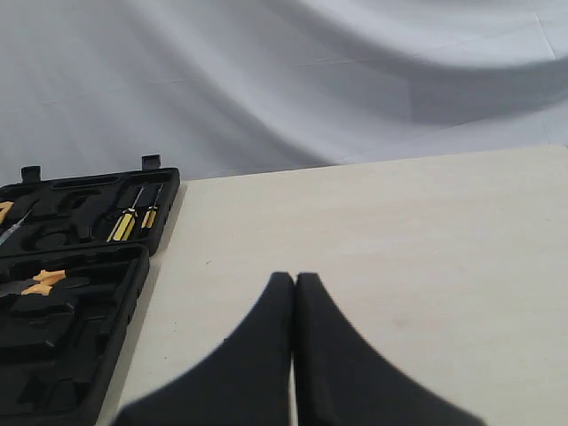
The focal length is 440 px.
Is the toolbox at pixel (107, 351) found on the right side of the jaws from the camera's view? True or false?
false

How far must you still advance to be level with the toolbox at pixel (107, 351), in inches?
Around 7.5in forward.

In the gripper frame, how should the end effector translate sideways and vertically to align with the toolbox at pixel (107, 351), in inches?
It's 5.6in left and 6.6in down in the gripper's frame.

